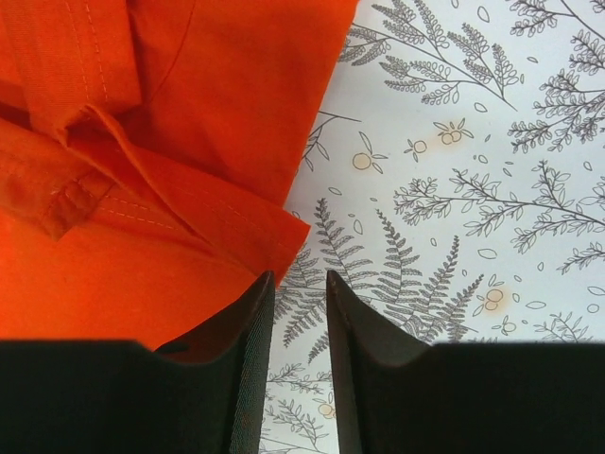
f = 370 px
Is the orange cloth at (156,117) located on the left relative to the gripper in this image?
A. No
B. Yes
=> B
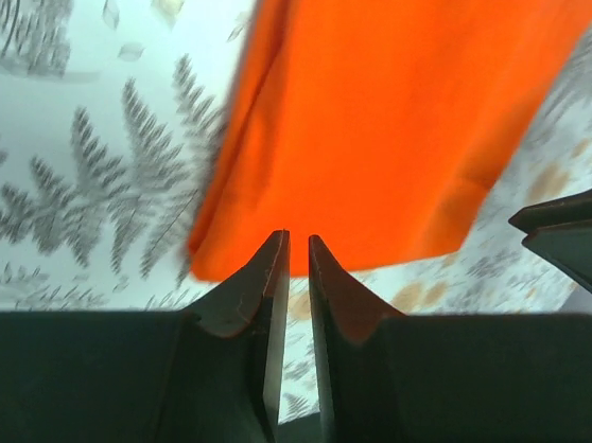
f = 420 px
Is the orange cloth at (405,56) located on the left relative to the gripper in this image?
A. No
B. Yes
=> A
